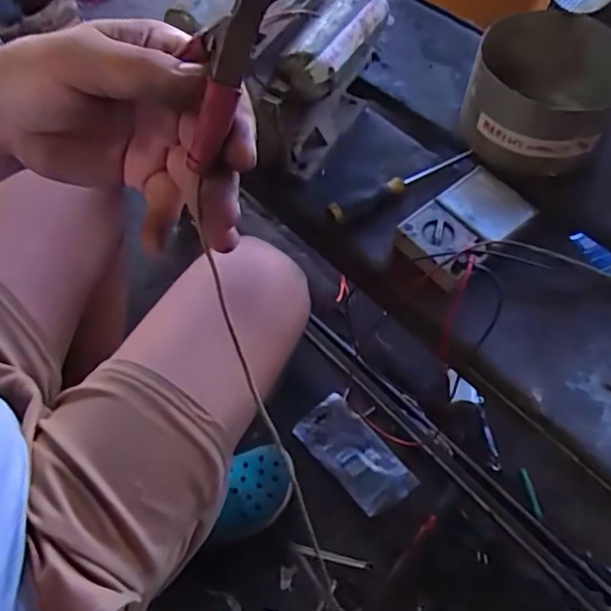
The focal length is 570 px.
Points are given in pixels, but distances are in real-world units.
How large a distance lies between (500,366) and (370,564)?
1.313 feet

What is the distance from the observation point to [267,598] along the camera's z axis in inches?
31.69

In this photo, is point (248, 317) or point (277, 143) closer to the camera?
point (248, 317)

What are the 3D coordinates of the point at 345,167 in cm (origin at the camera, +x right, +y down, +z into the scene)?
(4.9, -16.9, 69.4)

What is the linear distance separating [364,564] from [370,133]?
0.594 metres

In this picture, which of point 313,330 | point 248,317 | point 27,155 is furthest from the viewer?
point 313,330

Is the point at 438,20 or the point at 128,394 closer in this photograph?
the point at 128,394

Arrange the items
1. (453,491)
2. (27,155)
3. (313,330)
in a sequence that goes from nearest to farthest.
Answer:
(27,155) → (453,491) → (313,330)

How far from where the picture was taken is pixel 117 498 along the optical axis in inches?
17.61

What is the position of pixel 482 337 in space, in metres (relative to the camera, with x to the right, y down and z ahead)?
(0.180, 0.033, 0.577)

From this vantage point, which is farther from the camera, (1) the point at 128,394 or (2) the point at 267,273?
(2) the point at 267,273

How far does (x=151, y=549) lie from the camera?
0.468 meters

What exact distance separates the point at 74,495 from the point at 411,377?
2.104 ft

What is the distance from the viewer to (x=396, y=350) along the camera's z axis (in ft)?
3.234

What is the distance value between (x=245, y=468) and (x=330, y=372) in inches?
8.87

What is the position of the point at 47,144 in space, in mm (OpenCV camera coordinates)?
(-131, -82, 288)

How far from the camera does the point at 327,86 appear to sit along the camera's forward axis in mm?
586

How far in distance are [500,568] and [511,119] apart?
0.593 m

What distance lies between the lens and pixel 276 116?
0.598 m

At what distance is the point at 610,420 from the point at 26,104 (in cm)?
53.9

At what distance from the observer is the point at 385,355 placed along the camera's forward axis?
3.257ft

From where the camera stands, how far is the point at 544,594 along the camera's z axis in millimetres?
769

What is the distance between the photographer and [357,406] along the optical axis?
939mm
